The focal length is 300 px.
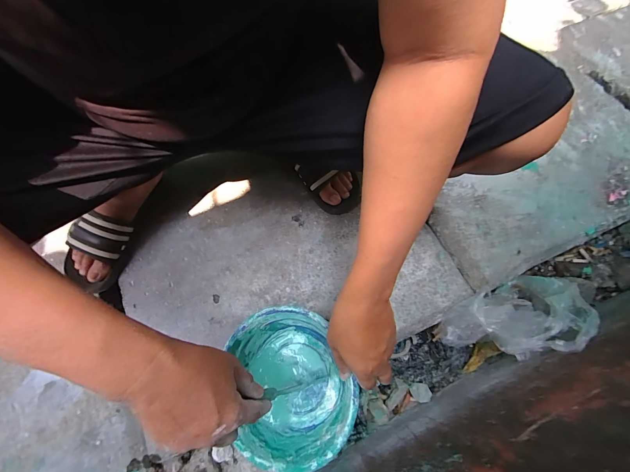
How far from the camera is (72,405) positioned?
46.9 cm

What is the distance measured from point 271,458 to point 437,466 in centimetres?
20.6

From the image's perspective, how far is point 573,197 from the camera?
615 millimetres

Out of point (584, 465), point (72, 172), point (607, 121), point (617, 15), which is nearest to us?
point (584, 465)

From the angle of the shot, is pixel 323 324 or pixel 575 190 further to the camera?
pixel 575 190

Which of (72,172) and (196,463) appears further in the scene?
(196,463)

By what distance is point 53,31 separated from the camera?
175 mm

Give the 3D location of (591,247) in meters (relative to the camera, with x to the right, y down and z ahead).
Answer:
(0.593, 0.025, 0.635)

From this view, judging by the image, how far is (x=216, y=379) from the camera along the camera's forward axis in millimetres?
255

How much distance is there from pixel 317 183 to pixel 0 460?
2.163 ft

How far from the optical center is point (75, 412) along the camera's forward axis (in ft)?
1.522

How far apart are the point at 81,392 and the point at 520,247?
81.1cm

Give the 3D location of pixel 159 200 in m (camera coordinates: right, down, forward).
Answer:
(-0.301, -0.069, 0.573)

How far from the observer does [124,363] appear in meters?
0.215

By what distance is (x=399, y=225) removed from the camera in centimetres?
27.9

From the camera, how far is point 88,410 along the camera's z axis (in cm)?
46.6

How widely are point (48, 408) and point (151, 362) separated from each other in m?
0.421

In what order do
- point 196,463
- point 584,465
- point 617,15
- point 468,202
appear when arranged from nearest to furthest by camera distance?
point 584,465 < point 196,463 < point 468,202 < point 617,15

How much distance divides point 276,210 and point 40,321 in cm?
41.8

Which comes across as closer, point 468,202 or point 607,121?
point 468,202

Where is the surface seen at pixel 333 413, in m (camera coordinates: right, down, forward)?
(0.027, 0.252, 0.420)

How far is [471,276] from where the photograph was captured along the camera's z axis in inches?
21.69

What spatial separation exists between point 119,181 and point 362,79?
1.003 ft
